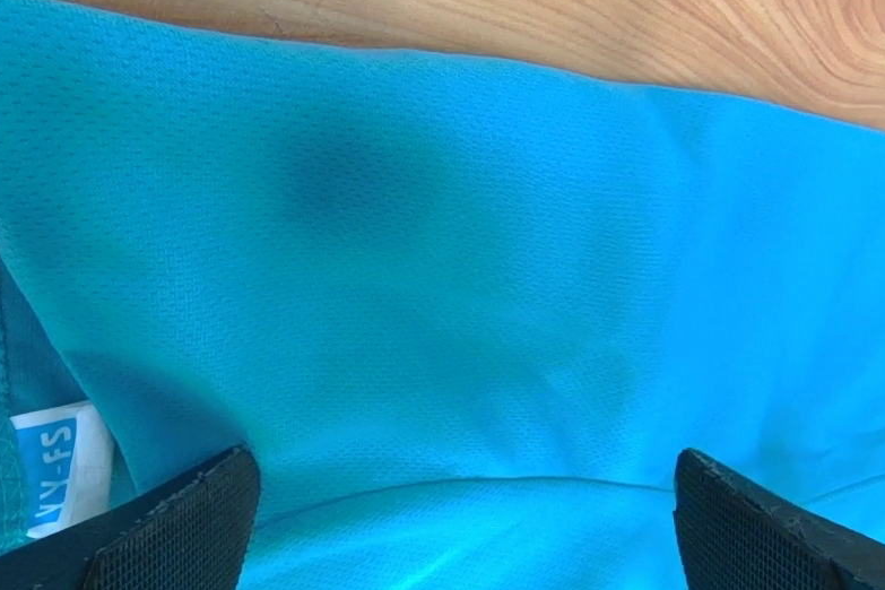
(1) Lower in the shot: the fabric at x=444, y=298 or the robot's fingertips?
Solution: the robot's fingertips
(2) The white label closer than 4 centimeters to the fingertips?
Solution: no
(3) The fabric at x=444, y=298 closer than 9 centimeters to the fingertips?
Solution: yes
